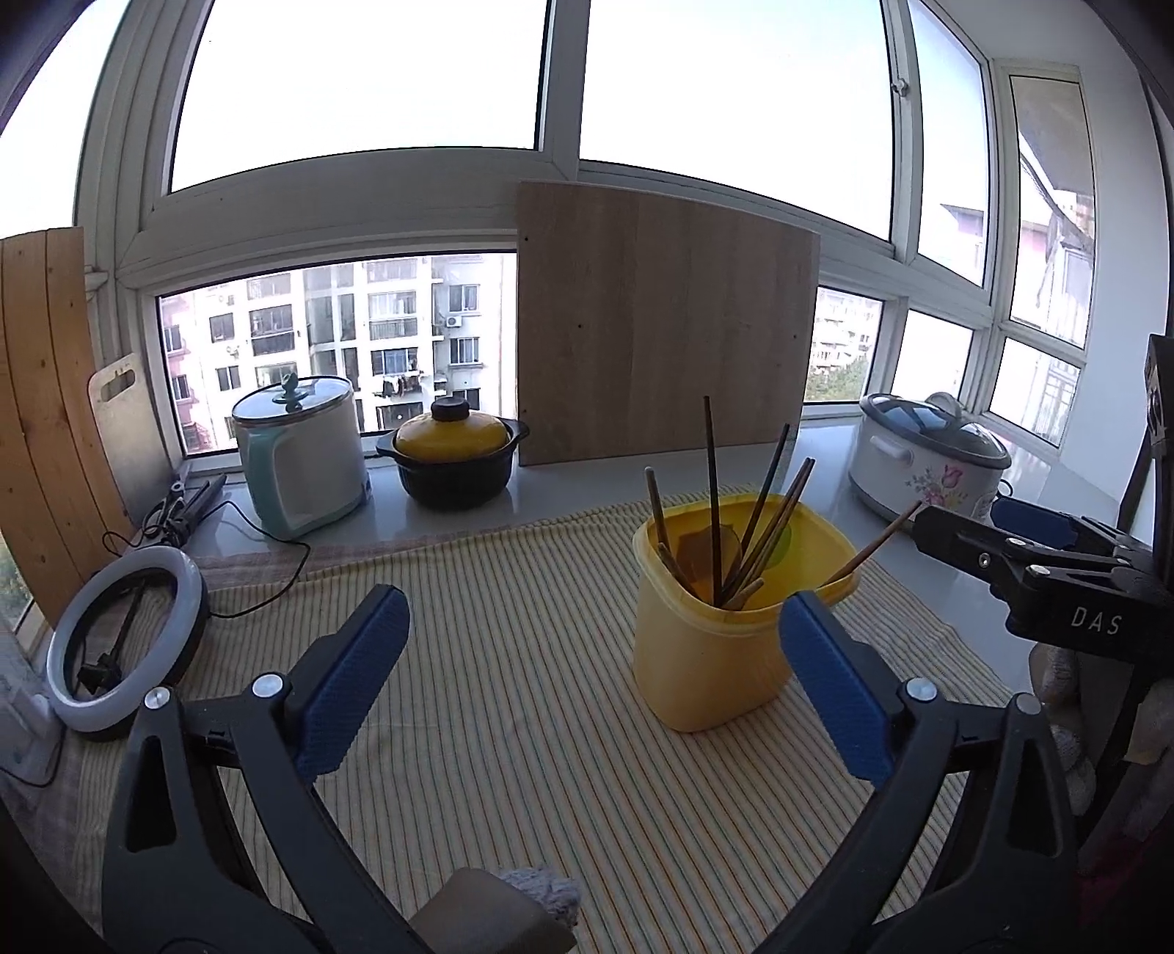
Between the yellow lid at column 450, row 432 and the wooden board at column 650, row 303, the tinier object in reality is the yellow lid.
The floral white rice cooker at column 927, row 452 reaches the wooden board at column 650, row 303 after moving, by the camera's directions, 34.8 centimeters left, 22.1 centimeters up and 16.3 centimeters forward.
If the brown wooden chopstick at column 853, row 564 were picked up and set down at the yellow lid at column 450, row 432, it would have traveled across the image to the left.
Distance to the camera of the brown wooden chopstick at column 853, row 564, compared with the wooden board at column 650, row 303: closer.
